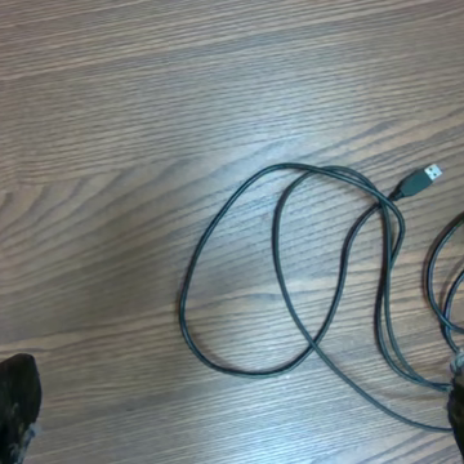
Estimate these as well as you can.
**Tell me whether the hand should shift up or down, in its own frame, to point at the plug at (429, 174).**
To aim directly at the plug at (429, 174), the end effector must shift, in its own frame, down.

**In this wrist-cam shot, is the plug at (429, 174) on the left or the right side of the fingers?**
The side of the gripper that the plug at (429, 174) is on is the right.

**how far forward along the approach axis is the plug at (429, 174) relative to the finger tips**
To be level with the plug at (429, 174), the gripper must still advance 28.2 cm.

